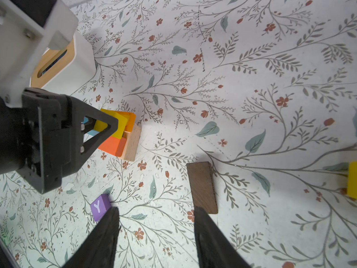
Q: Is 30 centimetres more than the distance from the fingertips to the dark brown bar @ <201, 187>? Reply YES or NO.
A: YES
